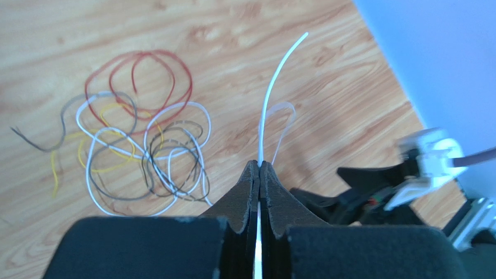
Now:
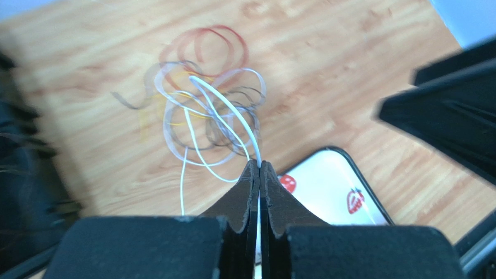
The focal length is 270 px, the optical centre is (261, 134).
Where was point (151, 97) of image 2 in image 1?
[69, 135]
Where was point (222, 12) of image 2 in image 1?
[166, 35]
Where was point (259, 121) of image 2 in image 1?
[204, 164]
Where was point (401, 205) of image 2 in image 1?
hidden
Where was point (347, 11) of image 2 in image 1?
[301, 45]
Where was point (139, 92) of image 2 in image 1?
[52, 127]
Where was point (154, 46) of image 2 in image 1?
[76, 70]
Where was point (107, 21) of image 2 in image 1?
[8, 33]
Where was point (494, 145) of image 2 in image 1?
moved
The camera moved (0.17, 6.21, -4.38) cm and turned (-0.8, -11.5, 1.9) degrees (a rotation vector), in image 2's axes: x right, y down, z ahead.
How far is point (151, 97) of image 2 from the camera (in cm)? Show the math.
In image 1: (69, 135)
Lens distortion: small
Without the rotation = (69, 135) rotated by (0.8, 11.5, -1.9) degrees = (141, 136)
Parallax in y = 136 - 97 = 39 px
Pixels from centre = 136 - 134 = 2 px
Depth = (focal length × move down - pixels from centre × move ahead) / parallax = (270 × 6.21 - 2 × (-4.38)) / 39 = (1676.7 - (-8.76)) / 39 = 1685.46 / 39 = 43.2 cm
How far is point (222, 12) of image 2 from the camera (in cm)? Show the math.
In image 1: (166, 35)
Lens distortion: small
Without the rotation = (166, 35) rotated by (0.8, 11.5, -1.9) degrees = (220, 38)
Parallax in y = 38 - 12 = 26 px
Pixels from centre = 38 - 134 = -96 px
Depth = (focal length × move down - pixels from centre × move ahead) / parallax = (270 × 6.21 - (-96) × (-4.38)) / 26 = (1676.7 - 420.48) / 26 = 1256.22 / 26 = 48.3 cm
